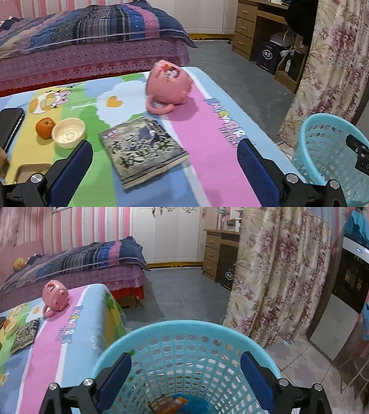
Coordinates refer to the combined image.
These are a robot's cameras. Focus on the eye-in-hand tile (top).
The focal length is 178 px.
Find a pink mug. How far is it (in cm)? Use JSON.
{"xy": [168, 86], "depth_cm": 31.5}
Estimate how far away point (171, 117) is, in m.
0.318
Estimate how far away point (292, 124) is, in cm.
71.3
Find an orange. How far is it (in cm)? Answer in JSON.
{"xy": [44, 127], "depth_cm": 25.3}
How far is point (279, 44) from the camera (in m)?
1.558
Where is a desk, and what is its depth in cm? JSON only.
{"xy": [209, 196], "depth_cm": 18.9}
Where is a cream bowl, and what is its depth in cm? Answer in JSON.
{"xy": [68, 133], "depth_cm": 26.3}
